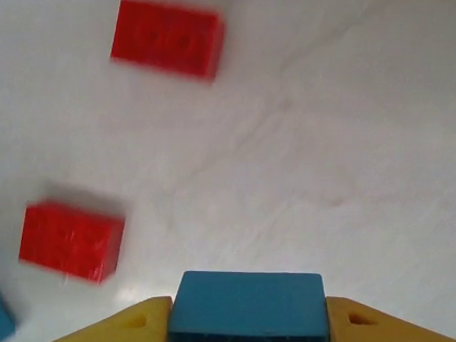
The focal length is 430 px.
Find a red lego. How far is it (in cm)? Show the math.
Location: (167, 36)
Edges: (162, 69), (175, 4)
Size in pixels = sqrt((175 - 162)^2 + (69 - 4)^2) = 66 px
Real size ≈ 3.0 cm
Depth = focal length * real size / size in pixels = 430 * 3.0 / 66 = 19.5 cm
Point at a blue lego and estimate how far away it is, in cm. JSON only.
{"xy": [248, 331], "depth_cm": 7.6}
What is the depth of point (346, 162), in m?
0.21
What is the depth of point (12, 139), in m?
0.24
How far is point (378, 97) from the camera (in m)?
0.21
